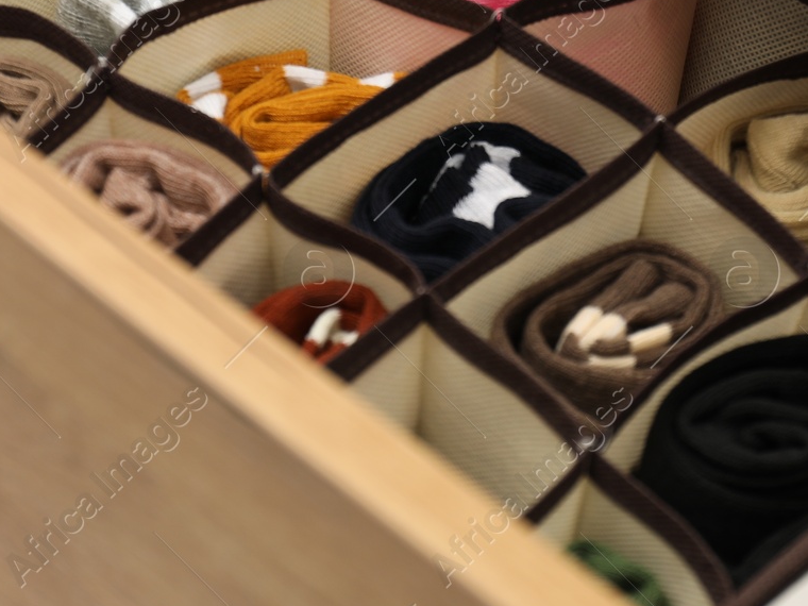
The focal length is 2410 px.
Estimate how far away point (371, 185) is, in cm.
67.9
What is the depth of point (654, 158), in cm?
66.0
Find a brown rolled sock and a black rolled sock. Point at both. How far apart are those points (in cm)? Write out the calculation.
Brown rolled sock: pixel (610, 320), depth ≈ 64.4 cm
Black rolled sock: pixel (772, 444), depth ≈ 61.2 cm
Difference in the image plane ≈ 4.9 cm
Depth difference = 64.4 − 61.2 = 3.2 cm
Total distance = √(difference in the image plane² + depth difference²) = √(4.9² + 3.2²) = 5.9 cm
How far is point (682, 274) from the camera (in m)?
0.661
